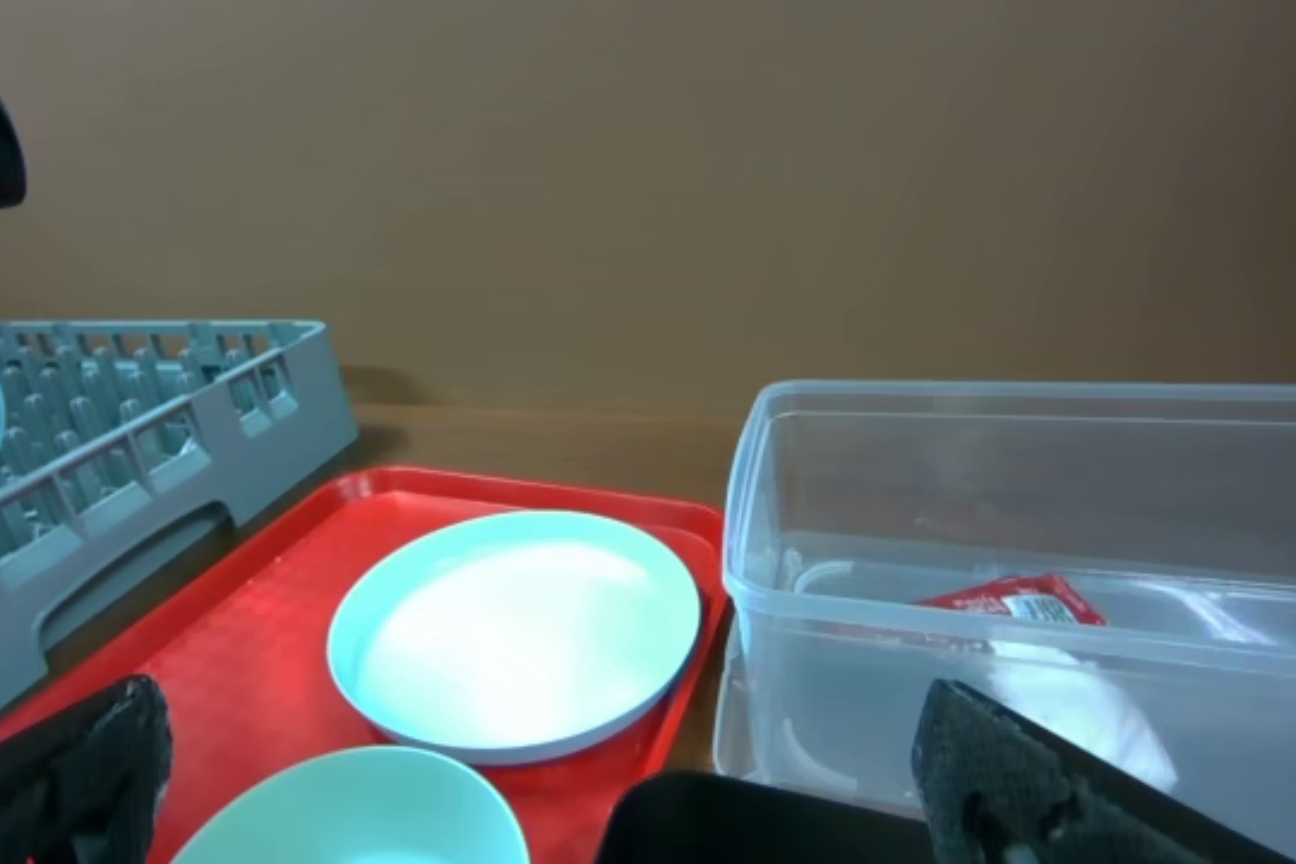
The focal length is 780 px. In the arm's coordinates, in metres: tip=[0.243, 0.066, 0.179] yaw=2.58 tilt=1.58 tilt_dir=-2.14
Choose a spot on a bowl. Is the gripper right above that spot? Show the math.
Bowl: pixel (370, 805)
Spot straight below the gripper: below the image
Error right in the image ≈ -0.079 m
Error up in the image ≈ 0.126 m
Image right, in the arm's axes = (cos(yaw), sin(yaw)) = (cos(2.58), sin(2.58)) = (-0.846, 0.533)
Image up, in the arm's axes = (-sin(yaw), cos(yaw)) = (-0.533, -0.846)
Move = error right · image right + error up · image up = -0.079 · (-0.846, 0.533) + 0.126 · (-0.533, -0.846) = (0.000, -0.149) m
Target = tip + move = (0.243, 0.066) + (0.000, -0.149) = (0.243, -0.083) m
Distance to move = √(0.000² + (-0.149)²) = 0.149 m
Lined up (within 0.02 m)? 0.149 ≥ 0.02, so no
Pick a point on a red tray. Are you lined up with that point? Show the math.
Red tray: pixel (226, 644)
Spot straight below the gripper: below the image
Error right in the image ≈ -0.194 m
Error up in the image ≈ 0.265 m
Image right, in the arm's axes = (cos(yaw), sin(yaw)) = (cos(2.58), sin(2.58)) = (-0.846, 0.533)
Image up, in the arm's axes = (-sin(yaw), cos(yaw)) = (-0.533, -0.846)
Move = error right · image right + error up · image up = -0.194 · (-0.846, 0.533) + 0.265 · (-0.533, -0.846) = (0.023, -0.328) m
Target = tip + move = (0.243, 0.066) + (0.023, -0.328) = (0.266, -0.262) m
Distance to move = √(0.023² + (-0.328)²) = 0.329 m
Lined up (within 0.02 m)? 0.329 ≥ 0.02, so no
